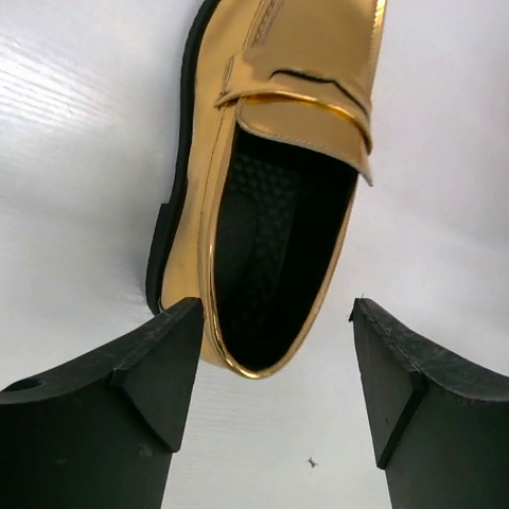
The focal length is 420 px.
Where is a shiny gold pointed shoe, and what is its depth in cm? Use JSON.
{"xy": [275, 129], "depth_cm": 19.2}
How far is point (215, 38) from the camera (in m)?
0.213
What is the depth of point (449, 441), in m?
0.061
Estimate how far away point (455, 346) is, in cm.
41.6
